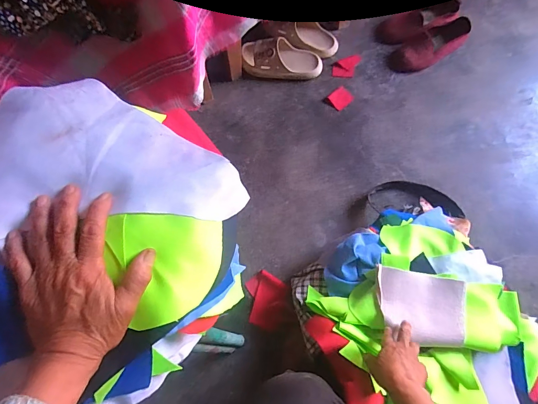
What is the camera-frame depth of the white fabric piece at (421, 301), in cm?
65.0
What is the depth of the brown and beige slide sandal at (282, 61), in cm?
90.6
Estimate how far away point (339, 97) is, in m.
0.885
